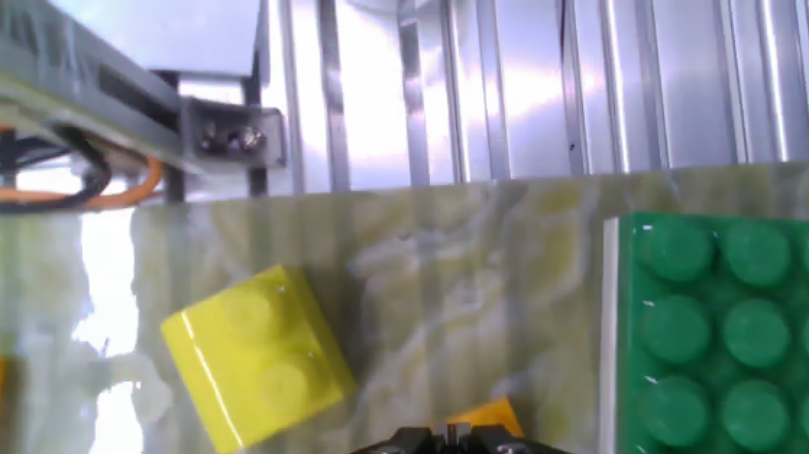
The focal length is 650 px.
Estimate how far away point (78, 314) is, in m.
0.311
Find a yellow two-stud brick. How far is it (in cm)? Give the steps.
Position in the image: (261, 363)
Endpoints: (189, 391), (326, 325)
Span in the image = sqrt((326 - 189)^2 + (391 - 325)^2) = 152 px
Real span ≈ 6.3 cm
Depth = focal length * real span / span in the image = 650 * 6.3 / 152 = 26.9 cm
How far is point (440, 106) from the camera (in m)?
0.325
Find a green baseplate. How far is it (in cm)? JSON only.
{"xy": [769, 334], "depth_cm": 25.4}
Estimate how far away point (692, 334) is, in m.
0.254
